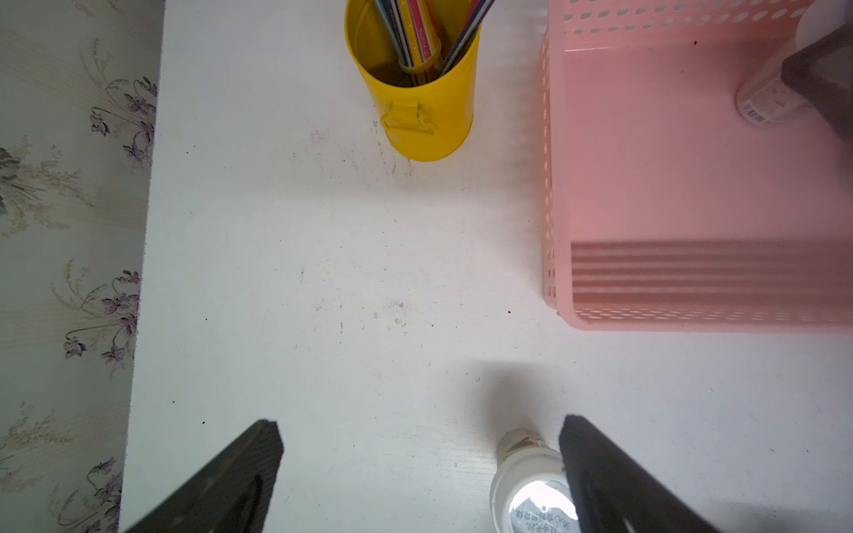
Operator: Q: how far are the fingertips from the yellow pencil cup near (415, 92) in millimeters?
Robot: 178 millimeters
